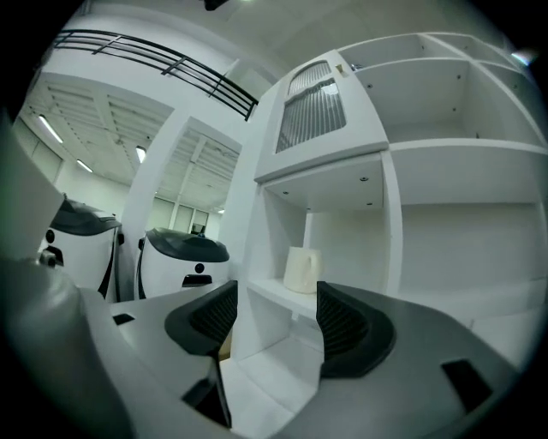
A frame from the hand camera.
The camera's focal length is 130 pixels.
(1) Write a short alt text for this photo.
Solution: Wrist camera view of a gripper facing white shelving
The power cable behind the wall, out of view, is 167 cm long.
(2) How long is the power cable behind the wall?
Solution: The power cable is 167 cm long.
(3) Distance from camera to pixel [251, 136]: does it exceed 3000 millimeters? (Y/N)
Solution: N.
(4) what is distance of the cup at [300, 269] to the camera
(in mm) A rough figure will do.
Solution: Close to 242 millimeters.
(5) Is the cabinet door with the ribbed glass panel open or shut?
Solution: The cabinet door is shut.
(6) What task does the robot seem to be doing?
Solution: Reaching for an object on a shelf
(7) Let me know the depth of pixel [309, 150]. (in mm) A rough figure will do.
Solution: Somewhere near 227 millimeters.
